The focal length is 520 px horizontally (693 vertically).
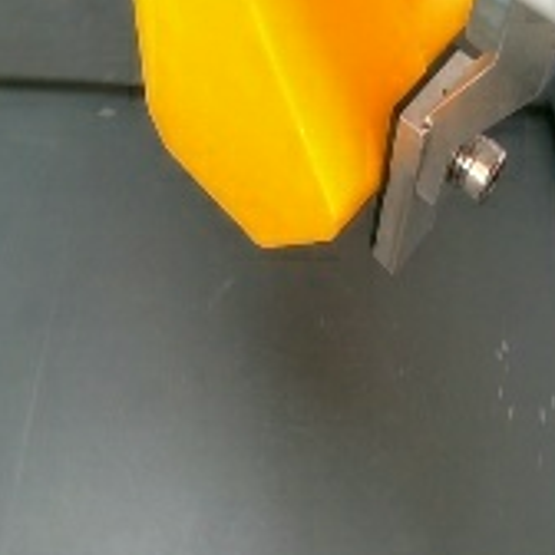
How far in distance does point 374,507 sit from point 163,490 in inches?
3.12

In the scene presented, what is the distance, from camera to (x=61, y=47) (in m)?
0.270

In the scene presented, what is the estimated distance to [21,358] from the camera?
0.216 metres

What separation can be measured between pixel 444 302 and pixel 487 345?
0.023m

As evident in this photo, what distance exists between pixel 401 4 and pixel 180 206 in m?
0.152

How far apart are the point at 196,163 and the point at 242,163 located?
0.058 ft

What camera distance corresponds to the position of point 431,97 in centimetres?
10.8

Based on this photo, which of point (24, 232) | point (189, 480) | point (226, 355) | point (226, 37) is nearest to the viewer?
point (226, 37)

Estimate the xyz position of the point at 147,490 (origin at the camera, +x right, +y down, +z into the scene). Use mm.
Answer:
(-49, 60, 196)

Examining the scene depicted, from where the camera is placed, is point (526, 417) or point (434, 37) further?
point (526, 417)

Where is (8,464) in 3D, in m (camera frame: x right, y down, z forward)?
(-0.102, 0.053, 0.198)

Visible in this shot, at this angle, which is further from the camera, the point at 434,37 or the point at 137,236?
the point at 137,236

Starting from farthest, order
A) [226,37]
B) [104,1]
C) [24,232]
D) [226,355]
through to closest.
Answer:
[104,1] > [24,232] > [226,355] > [226,37]

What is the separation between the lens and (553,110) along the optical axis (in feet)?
0.909

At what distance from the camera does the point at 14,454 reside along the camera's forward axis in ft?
0.655

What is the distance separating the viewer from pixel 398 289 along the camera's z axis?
0.236 meters

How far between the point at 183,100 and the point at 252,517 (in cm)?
12.0

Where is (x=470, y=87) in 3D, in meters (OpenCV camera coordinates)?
(0.039, -0.029, 0.101)

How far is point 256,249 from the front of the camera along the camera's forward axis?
24.2 centimetres

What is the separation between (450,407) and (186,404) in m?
0.108

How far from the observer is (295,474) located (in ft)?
0.658

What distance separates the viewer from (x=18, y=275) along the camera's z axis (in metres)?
0.232

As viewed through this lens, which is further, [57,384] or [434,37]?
[57,384]
